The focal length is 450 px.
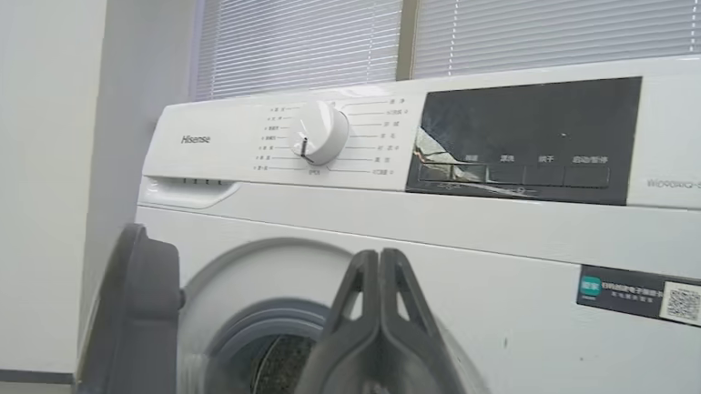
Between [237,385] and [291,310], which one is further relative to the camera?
[237,385]

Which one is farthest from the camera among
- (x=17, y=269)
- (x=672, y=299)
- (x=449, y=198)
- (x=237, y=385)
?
(x=17, y=269)

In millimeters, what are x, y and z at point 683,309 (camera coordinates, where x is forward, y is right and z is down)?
(219, 169, 58)

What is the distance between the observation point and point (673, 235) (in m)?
0.226

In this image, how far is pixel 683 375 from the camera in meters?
0.215

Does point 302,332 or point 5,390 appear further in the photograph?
point 5,390

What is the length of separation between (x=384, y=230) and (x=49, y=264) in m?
1.438

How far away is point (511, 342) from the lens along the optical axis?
26.8 cm

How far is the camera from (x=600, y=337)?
239 millimetres

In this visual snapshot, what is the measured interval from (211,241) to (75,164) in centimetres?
116.7

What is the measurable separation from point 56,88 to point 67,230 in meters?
0.431

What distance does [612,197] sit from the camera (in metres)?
0.246

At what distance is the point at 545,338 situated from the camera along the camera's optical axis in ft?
0.842

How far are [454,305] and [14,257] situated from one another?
1540 mm

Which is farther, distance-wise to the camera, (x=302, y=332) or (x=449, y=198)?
(x=302, y=332)

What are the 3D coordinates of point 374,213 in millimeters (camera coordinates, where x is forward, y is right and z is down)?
(338, 18, 12)

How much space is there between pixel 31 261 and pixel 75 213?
0.203m

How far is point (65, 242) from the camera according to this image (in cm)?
138.7

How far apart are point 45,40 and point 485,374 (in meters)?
1.553

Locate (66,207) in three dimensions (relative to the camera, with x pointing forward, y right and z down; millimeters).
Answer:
(1375, -871, 31)

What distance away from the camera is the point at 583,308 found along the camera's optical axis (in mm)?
246

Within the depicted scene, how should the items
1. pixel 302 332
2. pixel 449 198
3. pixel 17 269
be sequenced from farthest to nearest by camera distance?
pixel 17 269 → pixel 302 332 → pixel 449 198

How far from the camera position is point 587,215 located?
0.825 ft
